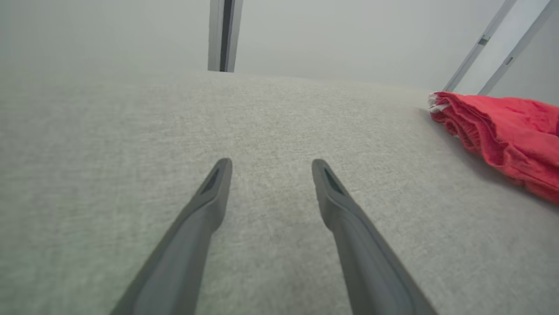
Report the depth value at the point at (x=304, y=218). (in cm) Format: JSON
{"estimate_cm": 11.2}

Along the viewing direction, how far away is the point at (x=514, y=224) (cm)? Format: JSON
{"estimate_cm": 14.8}

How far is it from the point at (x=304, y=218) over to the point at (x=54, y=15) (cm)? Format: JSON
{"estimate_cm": 57.0}

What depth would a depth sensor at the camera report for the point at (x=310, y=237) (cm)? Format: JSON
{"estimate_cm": 10.5}

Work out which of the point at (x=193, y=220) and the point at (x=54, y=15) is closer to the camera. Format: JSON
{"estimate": "point at (x=193, y=220)"}

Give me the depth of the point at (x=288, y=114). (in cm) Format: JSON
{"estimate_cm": 19.5}

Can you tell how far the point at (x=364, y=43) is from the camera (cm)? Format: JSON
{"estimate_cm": 67.9}

